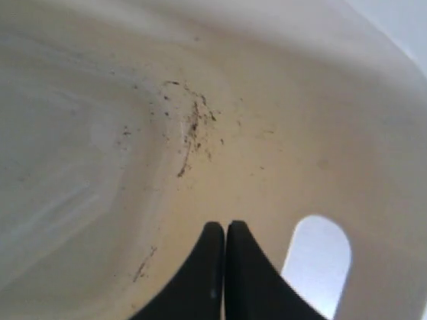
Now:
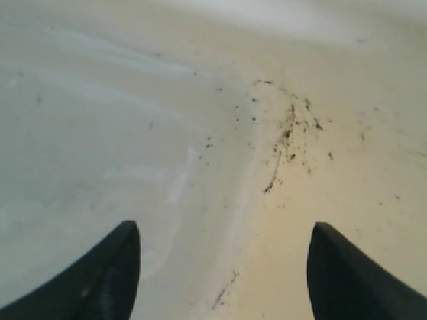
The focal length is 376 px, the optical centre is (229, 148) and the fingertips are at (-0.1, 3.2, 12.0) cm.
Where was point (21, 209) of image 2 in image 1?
out of view
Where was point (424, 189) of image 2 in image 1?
[276, 158]
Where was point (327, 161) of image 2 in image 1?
[220, 146]
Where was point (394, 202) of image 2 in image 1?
[260, 172]
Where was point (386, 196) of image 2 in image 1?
[255, 168]
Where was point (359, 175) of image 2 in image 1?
[240, 153]
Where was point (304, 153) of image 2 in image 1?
[206, 142]
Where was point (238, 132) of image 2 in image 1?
[154, 125]
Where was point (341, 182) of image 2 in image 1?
[229, 161]
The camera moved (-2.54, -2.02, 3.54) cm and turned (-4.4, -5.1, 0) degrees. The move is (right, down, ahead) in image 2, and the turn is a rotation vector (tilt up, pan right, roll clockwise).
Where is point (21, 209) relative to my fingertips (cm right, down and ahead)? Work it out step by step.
Match in image 1: out of view, so can't triangulate
Estimated depth ≈ 12.7 cm
Right of the camera = (x - centre x) × depth / focal length = (21 - 229) × 12.7 / 376 = -7.0 cm
Down from the camera = (y - centre y) × depth / focal length = (209 - 148) × 12.7 / 376 = 2.1 cm
From the fingertips = (right, down, depth) - fingertips = (-7.0, 2.1, 12.7) - (-0.1, 3.2, 12.0) = (-6.9, -1.1, 0.7) cm
Is that point where the fingertips would close? no
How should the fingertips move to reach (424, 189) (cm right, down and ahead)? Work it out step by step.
Match in image 1: (276, 158)
Lens distortion: small
With the camera's turn undone = (276, 158) rotated by (4.4, 5.1, 0) degrees = (311, 129)
Shift in x = 311 - 424 = -113 px
Pixels from centre = 311 - 229 = 82 px
Depth = (focal length × move right - pixels from centre × move ahead) / shift = (376 × (-2.54) - 82 × 3.54) / (-113) = (-955.04 - 290.28) / (-113) = -1245.32 / (-113) = 11.0 cm
Right of the camera = (x - centre x) × depth / focal length = (424 - 229) × 11.0 / 376 = 5.7 cm
Down from the camera = (y - centre y) × depth / focal length = (189 - 148) × 11.0 / 376 = 1.2 cm
From the fingertips = (right, down, depth) - fingertips = (5.7, 1.2, 11.0) - (-0.1, 3.2, 12.0) = (5.8, -2.0, -1.0) cm
Is that point where the fingertips would close? no
